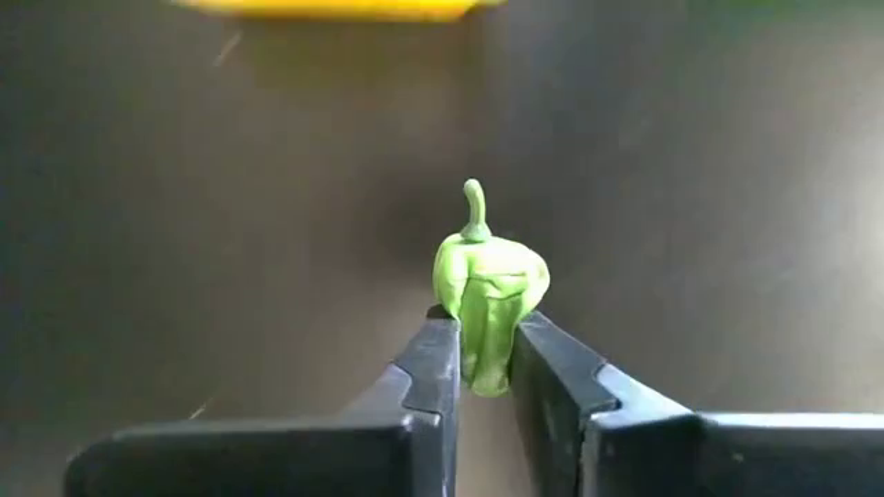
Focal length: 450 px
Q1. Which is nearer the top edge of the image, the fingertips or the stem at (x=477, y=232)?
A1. The stem at (x=477, y=232).

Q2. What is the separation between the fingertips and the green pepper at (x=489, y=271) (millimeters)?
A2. 17 millimeters.

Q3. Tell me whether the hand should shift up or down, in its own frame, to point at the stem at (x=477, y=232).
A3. Up.

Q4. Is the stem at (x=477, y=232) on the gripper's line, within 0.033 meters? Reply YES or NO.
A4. YES

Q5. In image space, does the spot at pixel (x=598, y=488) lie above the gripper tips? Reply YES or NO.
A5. NO.

